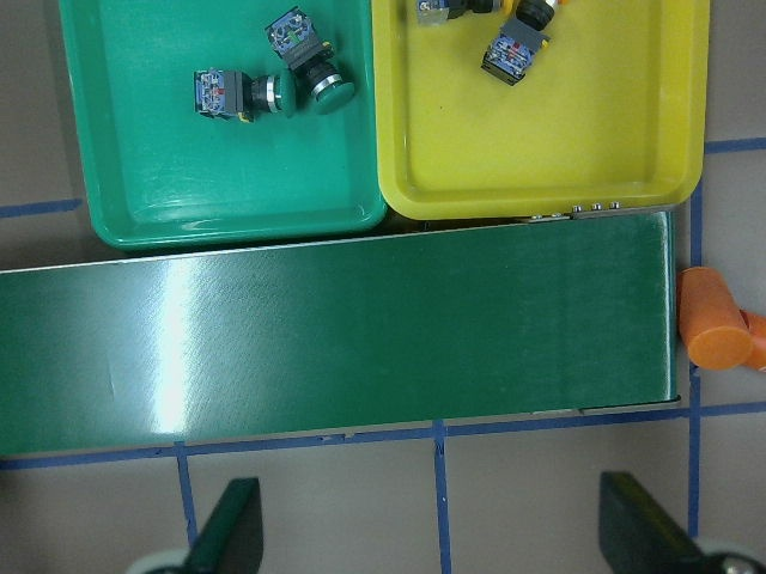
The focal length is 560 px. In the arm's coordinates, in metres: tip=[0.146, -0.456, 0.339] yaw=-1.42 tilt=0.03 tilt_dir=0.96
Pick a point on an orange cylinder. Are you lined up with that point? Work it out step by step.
Orange cylinder: pixel (716, 337)
Going straight down, the gripper lands at: (408, 328)
Gap right in the picture ≈ 0.235 m
Gap up in the picture ≈ -0.012 m
Picture right, in the arm's axes = (cos(yaw), sin(yaw)) = (cos(-1.42), sin(-1.42)) = (0.150, -0.989)
Picture up, in the arm's axes = (-sin(yaw), cos(yaw)) = (0.989, 0.150)
Move = gap right × picture right + gap up × picture up = 0.235 × (0.150, -0.989) + (-0.012) × (0.989, 0.150) = (0.023, -0.234) m
Goal = tip + move = (0.146, -0.456) + (0.023, -0.234) = (0.169, -0.690) m
Length of the move = √(0.023² + (-0.234)²) = 0.235 m
Lined up (within 0.02 m)? 0.235 ≥ 0.02, so no
